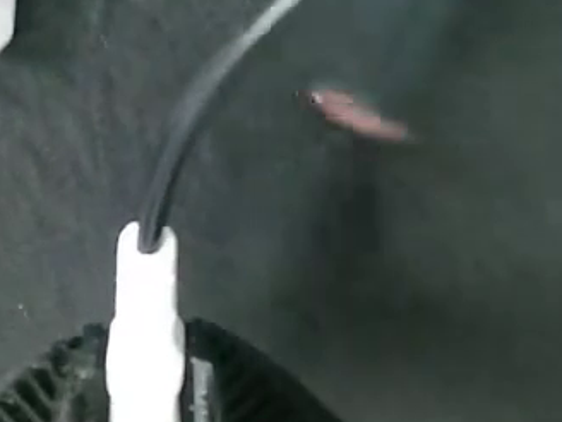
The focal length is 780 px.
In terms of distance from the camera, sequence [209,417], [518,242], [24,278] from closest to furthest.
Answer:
[209,417], [518,242], [24,278]

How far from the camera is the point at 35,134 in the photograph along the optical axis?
0.480 feet

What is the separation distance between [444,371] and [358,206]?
0.135 feet

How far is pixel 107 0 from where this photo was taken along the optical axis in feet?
0.42

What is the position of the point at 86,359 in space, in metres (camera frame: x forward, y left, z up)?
(0.119, 0.031, -0.023)

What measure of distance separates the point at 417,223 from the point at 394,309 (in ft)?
0.07

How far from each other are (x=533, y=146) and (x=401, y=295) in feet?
0.12

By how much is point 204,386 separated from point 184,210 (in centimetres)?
4.0

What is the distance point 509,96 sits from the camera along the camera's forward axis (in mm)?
123

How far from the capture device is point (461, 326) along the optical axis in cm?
15.1

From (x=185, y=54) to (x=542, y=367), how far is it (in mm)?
88

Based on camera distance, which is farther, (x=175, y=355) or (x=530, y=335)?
(x=530, y=335)

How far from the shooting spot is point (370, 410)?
0.557ft

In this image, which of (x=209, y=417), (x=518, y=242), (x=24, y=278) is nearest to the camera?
(x=209, y=417)

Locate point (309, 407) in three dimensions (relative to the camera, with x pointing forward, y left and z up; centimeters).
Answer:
(11.1, -0.4, -2.8)

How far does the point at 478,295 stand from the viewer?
146mm

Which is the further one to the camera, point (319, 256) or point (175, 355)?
point (319, 256)

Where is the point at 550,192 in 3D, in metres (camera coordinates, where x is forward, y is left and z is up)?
(0.131, -0.042, 0.003)

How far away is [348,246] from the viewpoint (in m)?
0.15

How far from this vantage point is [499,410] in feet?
0.53

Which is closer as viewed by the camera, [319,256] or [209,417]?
[209,417]

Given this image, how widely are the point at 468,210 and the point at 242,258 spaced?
0.04 metres

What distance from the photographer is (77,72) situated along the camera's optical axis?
0.14 metres
